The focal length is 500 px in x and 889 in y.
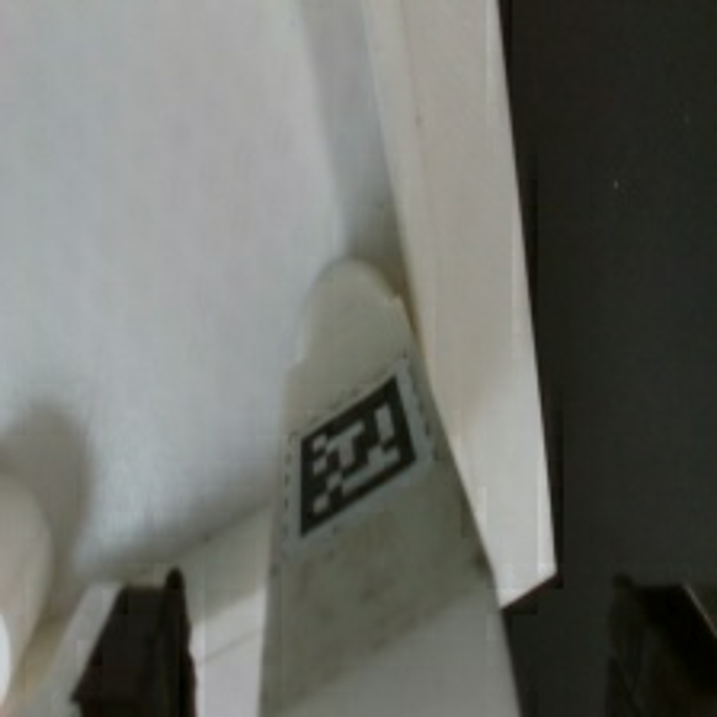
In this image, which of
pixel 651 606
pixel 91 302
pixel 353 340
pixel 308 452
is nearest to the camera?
pixel 651 606

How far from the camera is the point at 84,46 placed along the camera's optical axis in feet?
0.430

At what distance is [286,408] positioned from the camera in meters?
0.113

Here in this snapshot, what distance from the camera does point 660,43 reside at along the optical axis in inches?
5.80

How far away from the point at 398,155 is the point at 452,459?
0.053 metres

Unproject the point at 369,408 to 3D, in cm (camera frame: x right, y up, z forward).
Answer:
(0.1, -0.6, 9.8)

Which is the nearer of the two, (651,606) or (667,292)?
(651,606)

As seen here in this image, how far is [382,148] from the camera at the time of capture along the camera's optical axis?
0.469 feet

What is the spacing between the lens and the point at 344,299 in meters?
0.135

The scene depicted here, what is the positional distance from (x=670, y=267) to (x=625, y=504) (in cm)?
4.8

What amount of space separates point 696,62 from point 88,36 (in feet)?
0.559

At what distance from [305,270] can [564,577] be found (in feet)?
0.366

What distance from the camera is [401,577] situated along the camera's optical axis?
0.224ft

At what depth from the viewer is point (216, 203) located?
14.2 cm

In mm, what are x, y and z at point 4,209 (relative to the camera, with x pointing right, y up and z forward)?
(-97, 22, 137)

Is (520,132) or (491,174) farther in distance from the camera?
(520,132)

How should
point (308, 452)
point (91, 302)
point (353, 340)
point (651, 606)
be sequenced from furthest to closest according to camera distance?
point (91, 302), point (353, 340), point (308, 452), point (651, 606)

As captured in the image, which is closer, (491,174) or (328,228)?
(491,174)

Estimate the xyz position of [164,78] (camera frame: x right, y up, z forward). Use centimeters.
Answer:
(-5.3, 4.1, 13.4)

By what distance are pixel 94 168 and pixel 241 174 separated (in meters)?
0.039

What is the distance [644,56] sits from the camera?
0.484ft

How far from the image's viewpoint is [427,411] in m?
0.089
